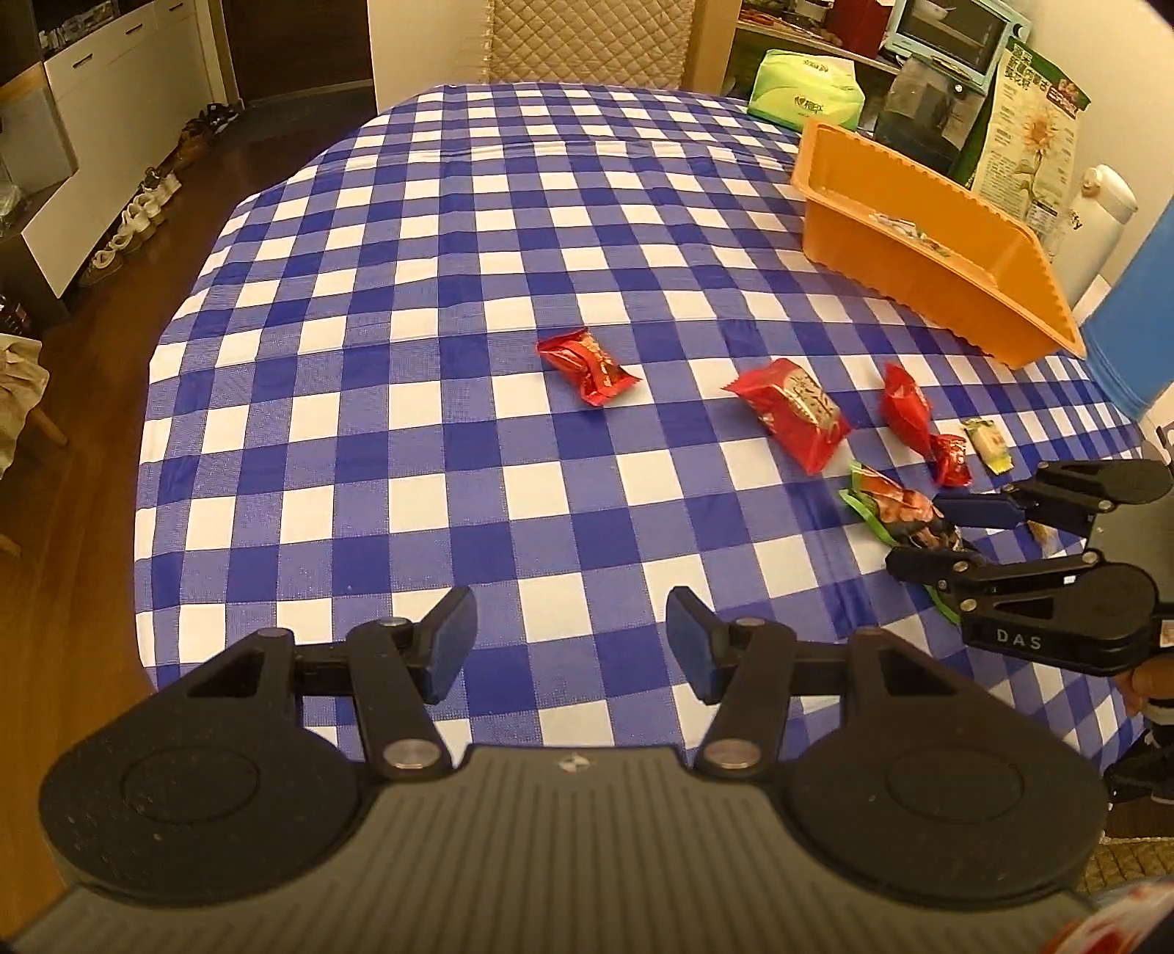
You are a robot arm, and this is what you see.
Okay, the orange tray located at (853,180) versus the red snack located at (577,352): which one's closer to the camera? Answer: the red snack
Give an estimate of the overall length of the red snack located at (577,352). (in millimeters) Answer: 44 mm
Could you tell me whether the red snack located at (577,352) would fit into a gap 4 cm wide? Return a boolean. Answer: true
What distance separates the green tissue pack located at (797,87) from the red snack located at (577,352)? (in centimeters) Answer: 50.1 cm
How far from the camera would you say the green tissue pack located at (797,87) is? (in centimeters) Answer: 48.3 cm
